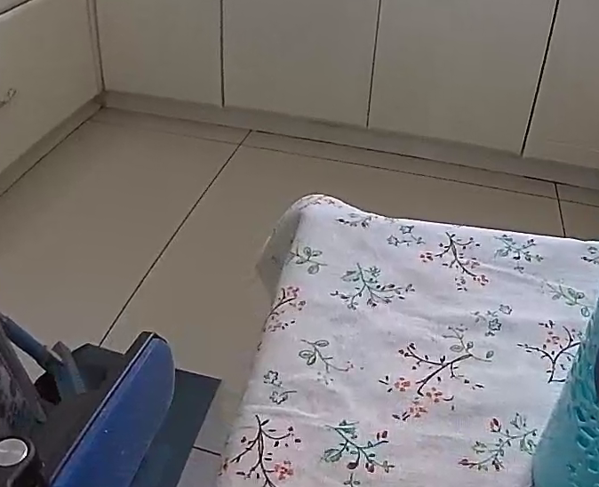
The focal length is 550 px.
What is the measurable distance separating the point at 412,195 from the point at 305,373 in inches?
37.23

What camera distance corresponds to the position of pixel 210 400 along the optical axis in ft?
2.632

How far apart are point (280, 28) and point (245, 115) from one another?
25.9 cm

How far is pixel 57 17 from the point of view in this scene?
1156 mm

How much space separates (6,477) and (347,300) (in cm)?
31.4

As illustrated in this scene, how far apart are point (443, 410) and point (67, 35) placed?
1283 mm

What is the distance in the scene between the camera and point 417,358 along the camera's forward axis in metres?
0.337

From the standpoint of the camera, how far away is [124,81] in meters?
1.402

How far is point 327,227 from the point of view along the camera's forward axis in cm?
43.1

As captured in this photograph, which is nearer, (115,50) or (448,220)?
(448,220)

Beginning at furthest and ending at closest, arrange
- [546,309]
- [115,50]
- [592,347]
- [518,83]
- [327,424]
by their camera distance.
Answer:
1. [115,50]
2. [518,83]
3. [546,309]
4. [327,424]
5. [592,347]

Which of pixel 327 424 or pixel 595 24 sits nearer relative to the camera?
pixel 327 424

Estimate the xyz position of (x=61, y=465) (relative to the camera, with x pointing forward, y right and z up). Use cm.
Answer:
(7.7, -3.9, -3.6)

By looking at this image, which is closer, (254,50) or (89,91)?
(254,50)

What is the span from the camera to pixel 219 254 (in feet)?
3.495

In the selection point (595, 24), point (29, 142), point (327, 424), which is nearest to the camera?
point (327, 424)

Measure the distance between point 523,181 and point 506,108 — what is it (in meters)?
0.212

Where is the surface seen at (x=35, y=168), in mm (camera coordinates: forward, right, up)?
(1271, -676, 172)

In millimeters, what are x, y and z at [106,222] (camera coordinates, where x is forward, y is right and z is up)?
(1131, -419, 38)

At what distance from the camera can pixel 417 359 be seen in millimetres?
337

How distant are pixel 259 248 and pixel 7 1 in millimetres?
775

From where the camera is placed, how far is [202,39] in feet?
4.123

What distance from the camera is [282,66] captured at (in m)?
1.245
